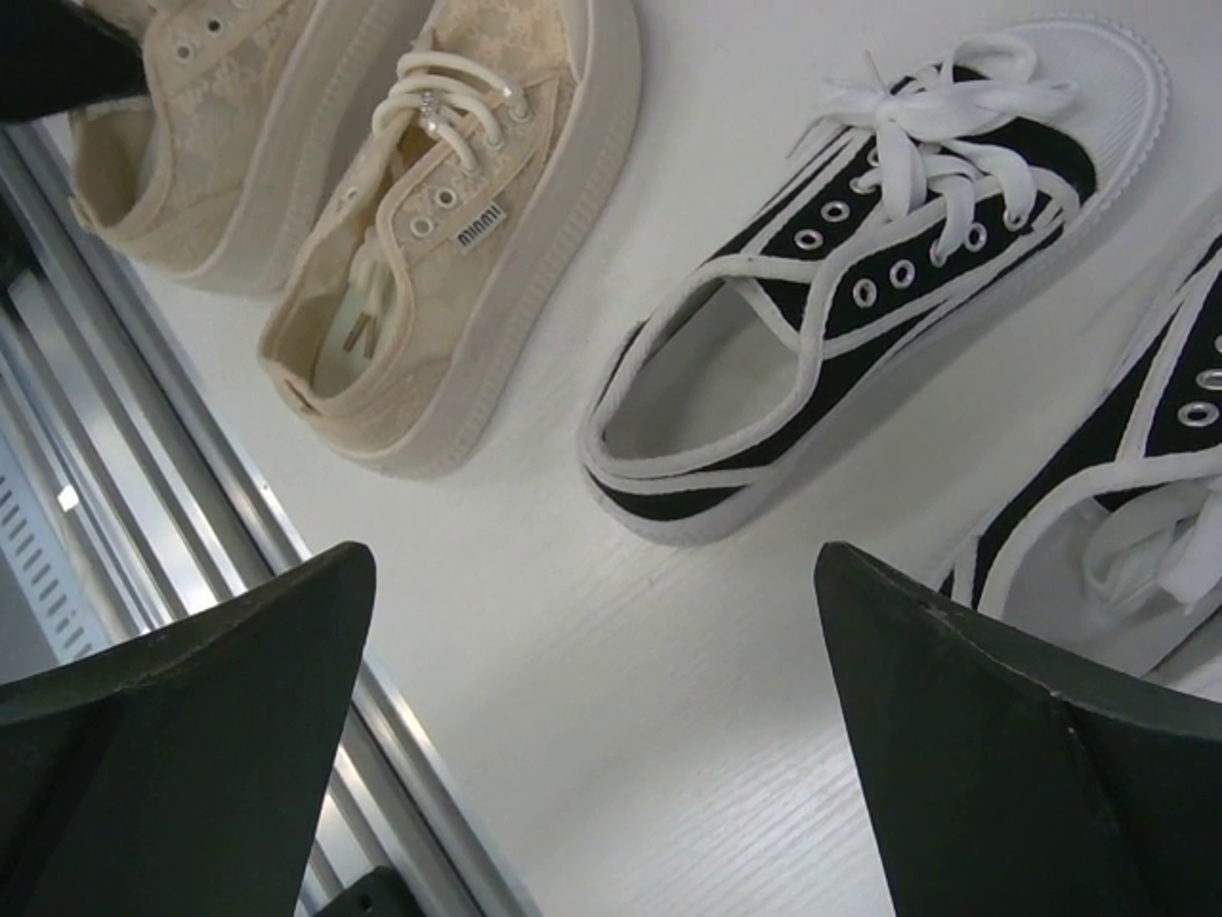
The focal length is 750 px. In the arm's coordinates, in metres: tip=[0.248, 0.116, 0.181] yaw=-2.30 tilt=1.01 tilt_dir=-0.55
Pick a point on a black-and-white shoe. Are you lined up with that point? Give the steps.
Black-and-white shoe: at (841, 287)
Going straight down, the gripper lands at: (712, 558)
Error right in the image ≈ 0.051 m
Error up in the image ≈ 0.084 m
Image right, in the arm's axes = (cos(yaw), sin(yaw)) = (cos(-2.30), sin(-2.30)) = (-0.666, -0.746)
Image up, in the arm's axes = (-sin(yaw), cos(yaw)) = (0.746, -0.666)
Move = error right × image right + error up × image up = 0.051 × (-0.666, -0.746) + 0.084 × (0.746, -0.666) = (0.029, -0.094) m
Goal = tip + move = (0.248, 0.116) + (0.029, -0.094) = (0.277, 0.022) m
Length of the move = √(0.029² + (-0.094)²) = 0.098 m
Lined up (within 0.02 m)? 0.098 ≥ 0.02, so no
